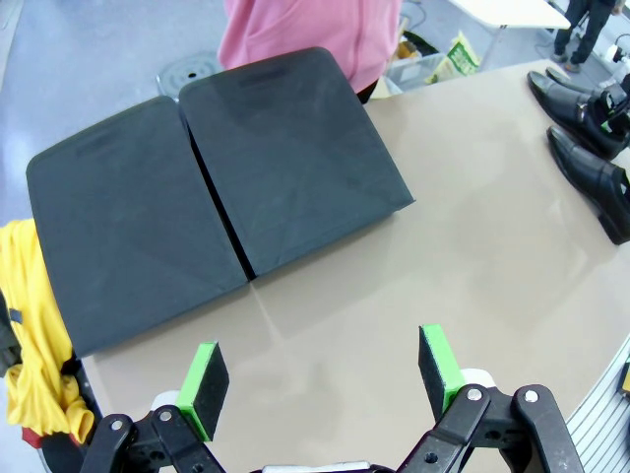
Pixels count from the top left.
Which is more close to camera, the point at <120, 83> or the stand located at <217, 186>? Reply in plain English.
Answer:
The stand located at <217, 186> is the nearer one.
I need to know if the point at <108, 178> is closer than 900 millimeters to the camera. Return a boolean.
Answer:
True
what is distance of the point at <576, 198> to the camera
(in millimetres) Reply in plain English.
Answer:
Its depth is about 548 millimeters.
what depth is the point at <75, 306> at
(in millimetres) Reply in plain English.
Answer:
Maybe 322 millimeters.
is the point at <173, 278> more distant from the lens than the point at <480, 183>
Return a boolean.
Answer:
False
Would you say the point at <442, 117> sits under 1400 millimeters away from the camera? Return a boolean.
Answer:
True
